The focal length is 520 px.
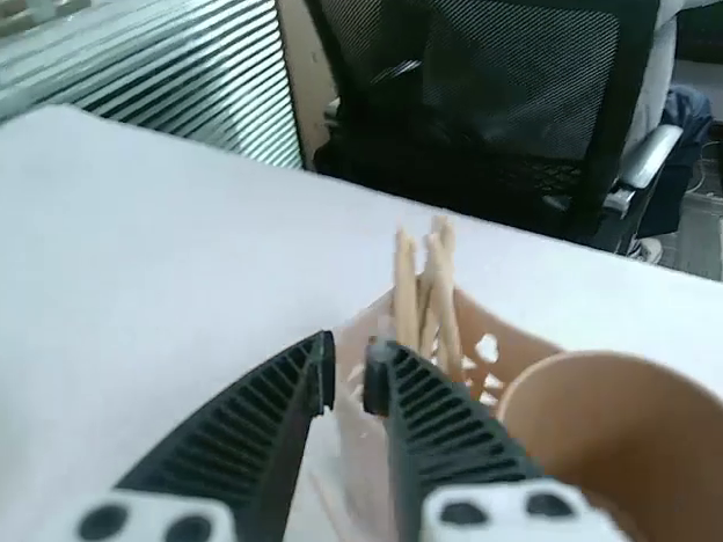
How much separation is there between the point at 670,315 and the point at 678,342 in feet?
0.085

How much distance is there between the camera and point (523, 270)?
464 millimetres

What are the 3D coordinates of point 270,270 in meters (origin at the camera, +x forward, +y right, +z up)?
(0.479, -0.083, 0.001)

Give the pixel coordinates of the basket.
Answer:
(480, 353)

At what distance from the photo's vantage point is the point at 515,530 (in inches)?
2.81

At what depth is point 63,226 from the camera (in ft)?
1.740

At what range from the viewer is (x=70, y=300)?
0.461m

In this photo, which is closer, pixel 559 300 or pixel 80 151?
pixel 559 300

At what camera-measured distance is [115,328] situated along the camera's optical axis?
43.6cm

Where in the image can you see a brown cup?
[614, 420]

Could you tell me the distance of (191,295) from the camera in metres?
0.460

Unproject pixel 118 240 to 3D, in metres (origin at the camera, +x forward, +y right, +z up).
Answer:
(0.513, -0.238, 0.030)

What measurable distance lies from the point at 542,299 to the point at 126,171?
46.5 cm

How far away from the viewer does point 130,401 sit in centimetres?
38.5

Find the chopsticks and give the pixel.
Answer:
(429, 283)

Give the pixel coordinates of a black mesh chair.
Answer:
(510, 99)

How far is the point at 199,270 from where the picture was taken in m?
0.482

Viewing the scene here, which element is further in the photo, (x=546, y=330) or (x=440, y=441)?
(x=546, y=330)

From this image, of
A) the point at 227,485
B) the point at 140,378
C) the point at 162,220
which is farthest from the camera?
the point at 162,220

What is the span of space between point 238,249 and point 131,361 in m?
0.141

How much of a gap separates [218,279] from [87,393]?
0.454ft
